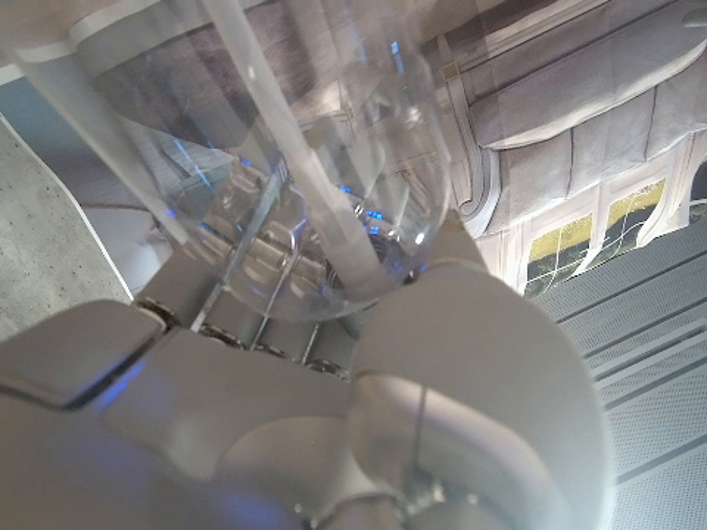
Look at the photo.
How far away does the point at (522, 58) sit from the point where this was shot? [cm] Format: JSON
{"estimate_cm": 62.0}
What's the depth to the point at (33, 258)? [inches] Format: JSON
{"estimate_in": 20.4}
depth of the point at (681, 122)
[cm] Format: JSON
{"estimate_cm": 78.5}
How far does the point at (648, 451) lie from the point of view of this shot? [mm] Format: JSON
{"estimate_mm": 1234}
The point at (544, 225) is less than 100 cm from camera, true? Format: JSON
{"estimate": true}
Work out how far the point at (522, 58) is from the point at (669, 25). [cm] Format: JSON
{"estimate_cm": 30.1}
